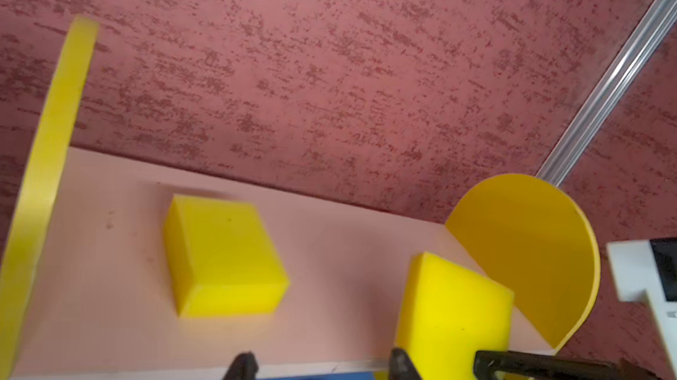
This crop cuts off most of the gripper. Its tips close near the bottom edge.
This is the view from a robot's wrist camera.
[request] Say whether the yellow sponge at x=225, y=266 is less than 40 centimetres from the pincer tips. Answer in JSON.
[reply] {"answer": true}
